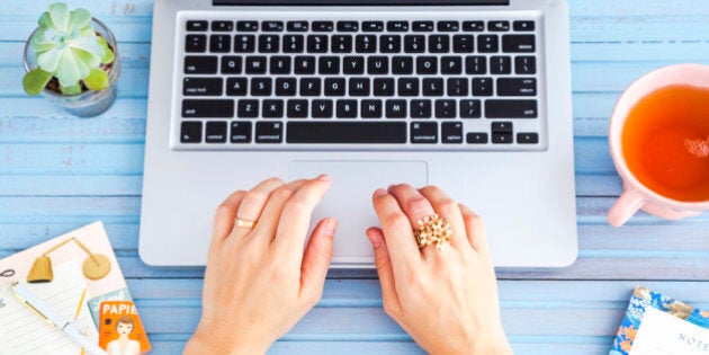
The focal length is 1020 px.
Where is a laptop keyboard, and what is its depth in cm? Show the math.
Pixel: (358, 83)
Edge pixels: (176, 77), (540, 83)
Apparent size = sqrt((540 - 176)**2 + (83 - 77)**2) = 364 px
Physical size ~ 28.0 cm
Depth = focal length * physical size / apparent size = 1020 * 28.0 / 364 = 78.5 cm
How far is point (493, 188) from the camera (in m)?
0.77
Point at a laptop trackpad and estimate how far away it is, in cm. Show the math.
Pixel: (356, 198)
Edge pixels: (333, 265), (383, 161)
Apparent size = sqrt((383 - 333)**2 + (265 - 161)**2) = 115 px
Physical size ~ 8.7 cm
Depth = focal length * physical size / apparent size = 1020 * 8.7 / 115 = 77.2 cm
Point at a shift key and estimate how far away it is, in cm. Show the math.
Pixel: (208, 108)
Edge pixels: (182, 108), (233, 108)
Apparent size = 233 - 182 = 51 px
Physical size ~ 3.9 cm
Depth = focal length * physical size / apparent size = 1020 * 3.9 / 51 = 78.0 cm
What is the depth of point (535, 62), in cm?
78.4
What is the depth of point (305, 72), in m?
0.78
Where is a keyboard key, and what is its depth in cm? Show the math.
Pixel: (347, 132)
Edge pixels: (286, 131), (405, 132)
Apparent size = sqrt((405 - 286)**2 + (132 - 131)**2) = 119 px
Physical size ~ 9.1 cm
Depth = focal length * physical size / apparent size = 1020 * 9.1 / 119 = 78.0 cm
